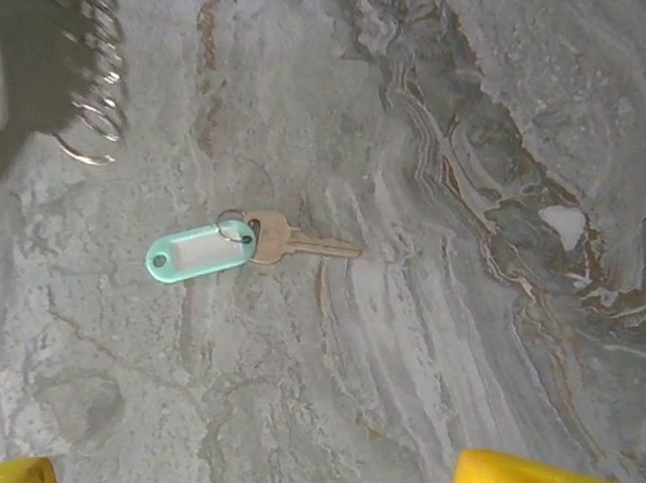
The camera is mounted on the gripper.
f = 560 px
To line the gripper up with the key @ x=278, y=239 along the image's horizontal axis, should it move left or right?
right
is the robot hand on the right or left of the tag in this shot?
right
